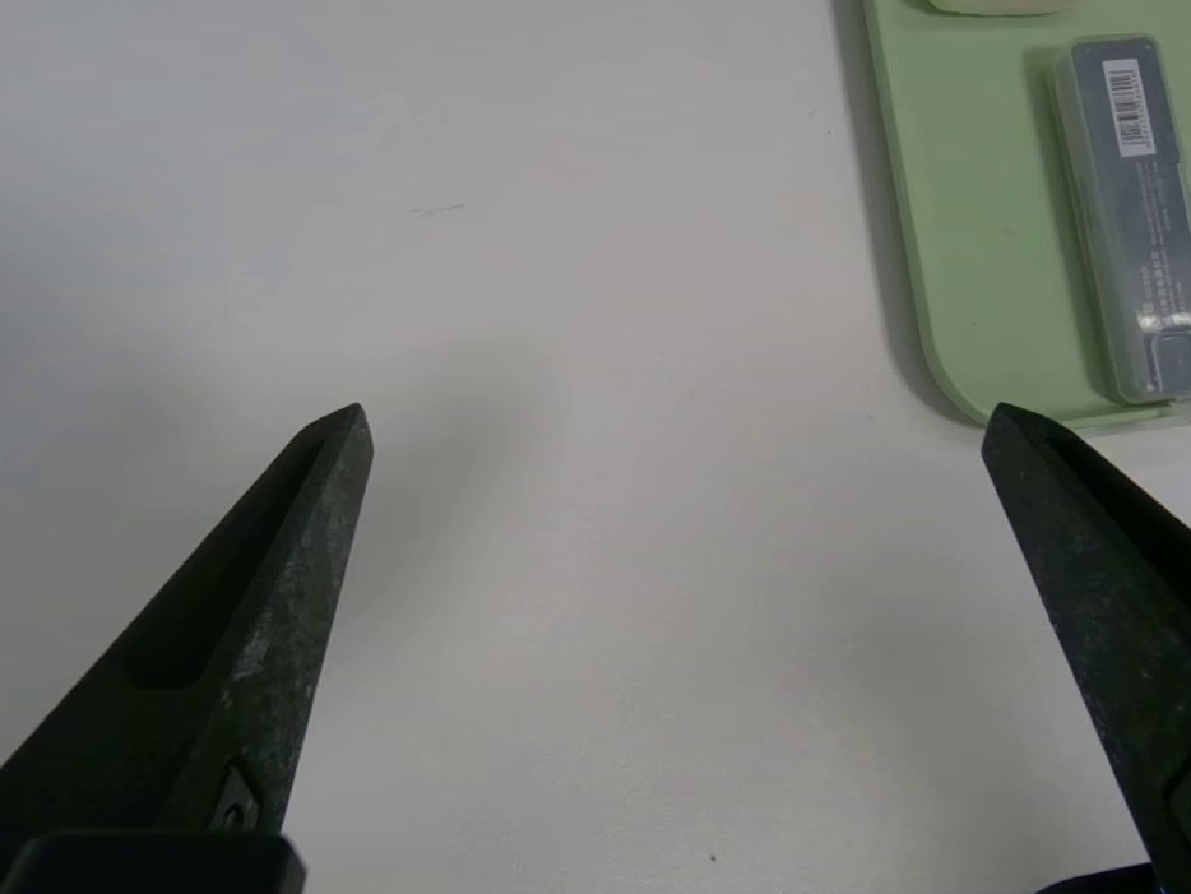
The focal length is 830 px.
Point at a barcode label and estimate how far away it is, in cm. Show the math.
Pixel: (1136, 138)
Endpoints: (1120, 60), (1139, 156)
Apparent span = sqrt((1139 - 1120)**2 + (156 - 60)**2) = 98 px
Real span ~ 3.5 cm
Distance = focal length * real span / apparent span = 830 * 3.5 / 98 = 29.6 cm
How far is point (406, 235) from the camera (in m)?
0.26
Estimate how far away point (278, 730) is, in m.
0.09
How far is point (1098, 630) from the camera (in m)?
0.09
